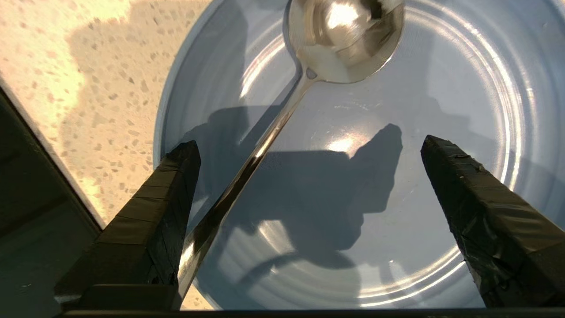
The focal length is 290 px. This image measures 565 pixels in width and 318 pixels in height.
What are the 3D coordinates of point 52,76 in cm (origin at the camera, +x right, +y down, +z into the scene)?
(-10.6, -4.0, 13.3)

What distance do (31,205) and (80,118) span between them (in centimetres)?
4.9

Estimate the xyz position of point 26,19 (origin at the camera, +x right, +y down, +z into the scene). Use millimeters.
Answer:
(-114, -64, 128)

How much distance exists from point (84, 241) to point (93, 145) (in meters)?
0.049

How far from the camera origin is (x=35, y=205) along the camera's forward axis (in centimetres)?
13.8

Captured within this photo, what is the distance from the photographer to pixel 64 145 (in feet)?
0.453

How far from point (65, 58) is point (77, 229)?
0.082 meters

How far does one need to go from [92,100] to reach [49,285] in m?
0.097

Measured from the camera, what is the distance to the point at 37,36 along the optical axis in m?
0.130

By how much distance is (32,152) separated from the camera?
0.134m

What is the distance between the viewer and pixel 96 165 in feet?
0.463

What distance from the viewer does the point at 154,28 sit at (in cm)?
13.2

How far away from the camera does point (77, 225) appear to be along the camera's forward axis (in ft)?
0.467

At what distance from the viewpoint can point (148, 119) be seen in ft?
0.457

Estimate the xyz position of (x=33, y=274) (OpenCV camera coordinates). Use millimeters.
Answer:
(-125, 56, 144)

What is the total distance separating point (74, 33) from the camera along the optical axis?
13.0 cm

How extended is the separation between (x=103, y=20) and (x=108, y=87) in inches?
1.16
